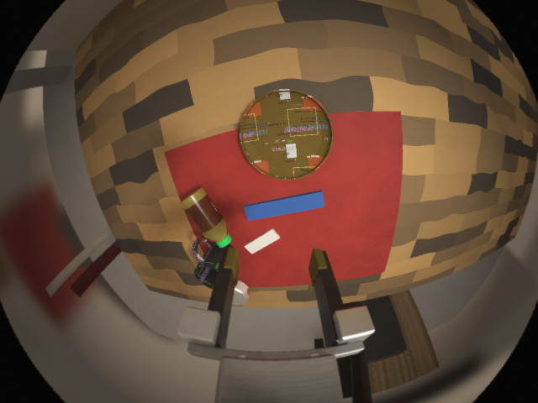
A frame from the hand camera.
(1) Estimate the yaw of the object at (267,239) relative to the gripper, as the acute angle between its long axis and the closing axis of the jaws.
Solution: 41°.
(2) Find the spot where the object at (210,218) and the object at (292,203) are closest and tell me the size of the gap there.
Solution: 1.6 inches.
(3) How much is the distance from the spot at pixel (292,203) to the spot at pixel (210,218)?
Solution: 5.6 inches.
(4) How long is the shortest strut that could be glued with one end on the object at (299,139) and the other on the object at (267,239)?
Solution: 4.1 inches.
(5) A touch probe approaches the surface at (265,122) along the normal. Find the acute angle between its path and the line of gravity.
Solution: 0°.
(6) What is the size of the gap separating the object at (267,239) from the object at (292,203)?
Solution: 1.1 inches.
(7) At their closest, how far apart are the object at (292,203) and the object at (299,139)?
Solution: 1.3 inches.
